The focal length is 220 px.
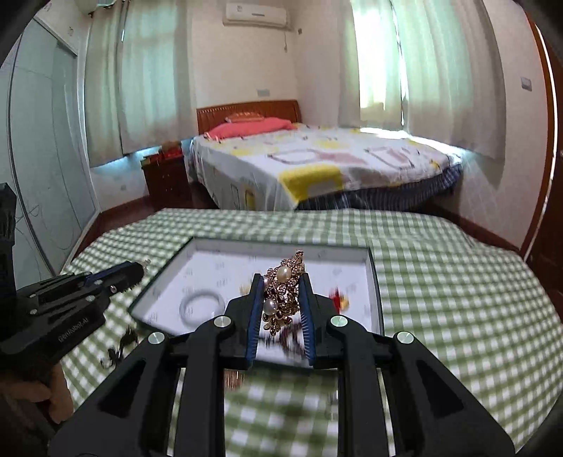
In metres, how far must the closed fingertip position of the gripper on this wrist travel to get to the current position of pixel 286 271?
0.01

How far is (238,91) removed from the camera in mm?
2283

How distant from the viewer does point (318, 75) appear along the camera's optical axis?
2.12 m

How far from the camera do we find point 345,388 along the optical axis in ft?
0.16

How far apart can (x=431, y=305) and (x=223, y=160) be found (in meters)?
1.08

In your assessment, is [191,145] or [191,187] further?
[191,187]

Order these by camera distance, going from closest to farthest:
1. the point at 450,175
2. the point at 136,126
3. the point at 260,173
the point at 260,173, the point at 450,175, the point at 136,126

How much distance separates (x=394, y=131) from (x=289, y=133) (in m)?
0.93

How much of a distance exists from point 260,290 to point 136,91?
2.62 metres

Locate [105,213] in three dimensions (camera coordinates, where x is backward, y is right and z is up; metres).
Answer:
(-1.969, -2.116, 0.160)

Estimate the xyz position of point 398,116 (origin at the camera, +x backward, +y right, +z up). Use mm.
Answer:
(-1440, 976, 918)

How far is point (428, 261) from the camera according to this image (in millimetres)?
326

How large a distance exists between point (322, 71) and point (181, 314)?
2.71 m

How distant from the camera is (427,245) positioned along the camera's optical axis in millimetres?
362

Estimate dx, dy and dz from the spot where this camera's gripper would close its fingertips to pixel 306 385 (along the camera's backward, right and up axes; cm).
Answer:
(-5.3, 2.5, -13.1)

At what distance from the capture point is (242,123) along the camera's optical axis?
80.36 inches

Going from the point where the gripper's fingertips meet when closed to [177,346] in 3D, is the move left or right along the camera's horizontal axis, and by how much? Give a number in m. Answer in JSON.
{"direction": "left", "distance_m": 0.040}

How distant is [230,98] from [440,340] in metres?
2.82

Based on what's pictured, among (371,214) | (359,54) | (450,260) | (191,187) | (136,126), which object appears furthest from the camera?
(191,187)

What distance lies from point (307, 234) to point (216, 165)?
0.93 metres

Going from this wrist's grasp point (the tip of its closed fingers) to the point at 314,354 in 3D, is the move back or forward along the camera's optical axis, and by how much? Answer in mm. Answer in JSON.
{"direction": "back", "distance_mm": 64}

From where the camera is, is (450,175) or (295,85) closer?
(450,175)

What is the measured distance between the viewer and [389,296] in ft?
0.91

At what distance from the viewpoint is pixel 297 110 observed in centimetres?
267.7

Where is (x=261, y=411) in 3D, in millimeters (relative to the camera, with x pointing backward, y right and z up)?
(-157, -19, -185)

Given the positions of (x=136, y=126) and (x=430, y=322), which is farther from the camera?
(x=136, y=126)

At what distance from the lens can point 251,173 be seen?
745 mm
